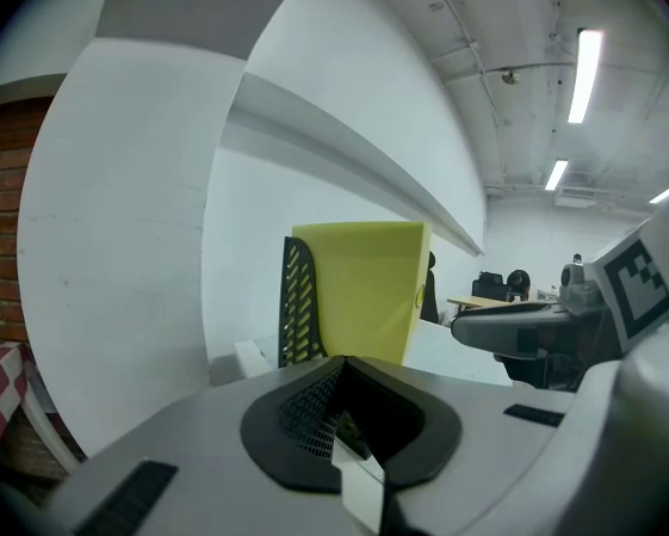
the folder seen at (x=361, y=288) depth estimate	0.230 meters.
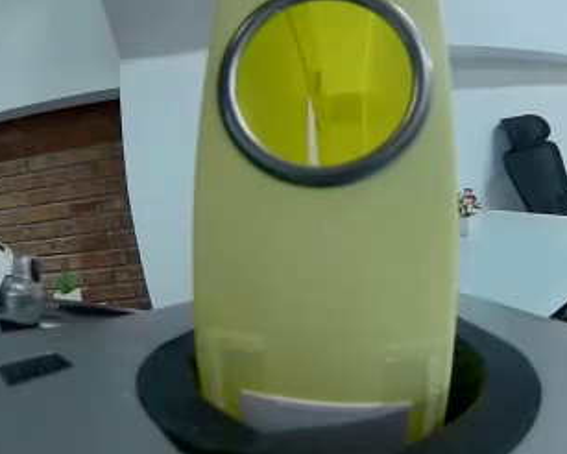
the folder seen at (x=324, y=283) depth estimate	0.063 meters.
